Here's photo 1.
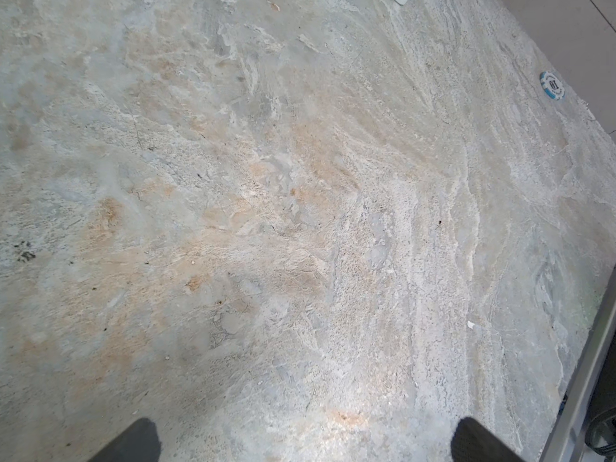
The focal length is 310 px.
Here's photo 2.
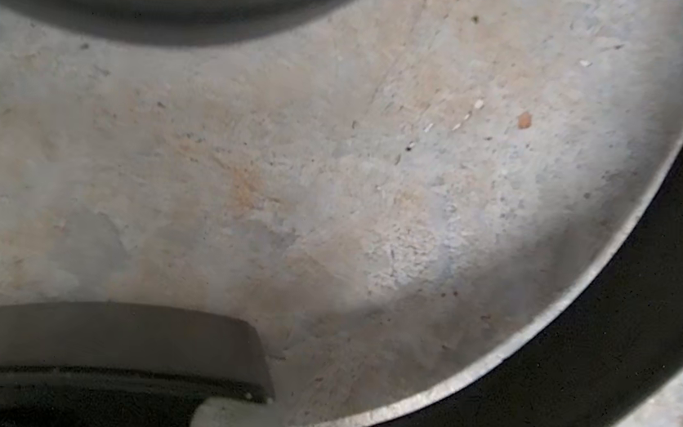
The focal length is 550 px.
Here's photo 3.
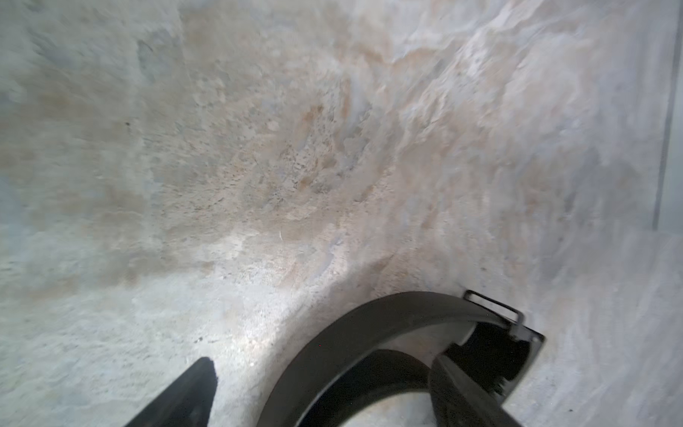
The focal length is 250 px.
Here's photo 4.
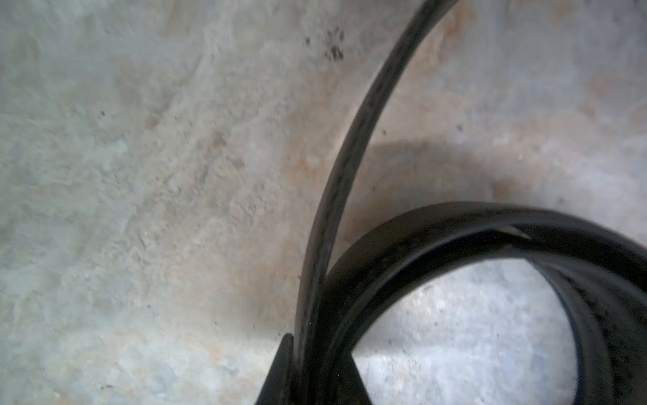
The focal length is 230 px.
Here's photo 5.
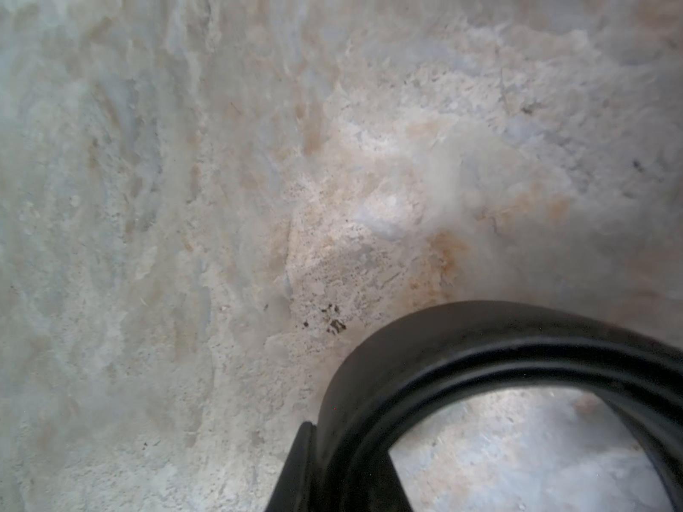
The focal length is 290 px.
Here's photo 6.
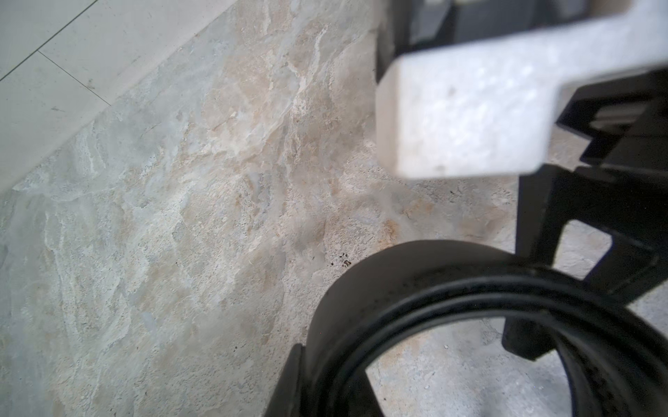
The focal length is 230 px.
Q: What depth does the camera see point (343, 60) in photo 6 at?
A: 252 millimetres
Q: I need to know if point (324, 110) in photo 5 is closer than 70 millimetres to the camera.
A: nope
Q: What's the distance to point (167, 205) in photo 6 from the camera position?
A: 254 millimetres
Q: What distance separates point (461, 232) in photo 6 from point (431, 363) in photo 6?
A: 89 millimetres
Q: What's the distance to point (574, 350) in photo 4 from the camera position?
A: 93 millimetres
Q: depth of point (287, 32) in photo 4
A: 92 millimetres
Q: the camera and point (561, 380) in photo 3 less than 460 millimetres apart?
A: yep
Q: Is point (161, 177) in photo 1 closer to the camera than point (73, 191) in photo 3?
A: nope
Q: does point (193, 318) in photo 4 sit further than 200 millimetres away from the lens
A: nope
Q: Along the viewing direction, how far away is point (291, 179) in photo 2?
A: 122 millimetres
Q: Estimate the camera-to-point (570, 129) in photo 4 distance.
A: 82 millimetres
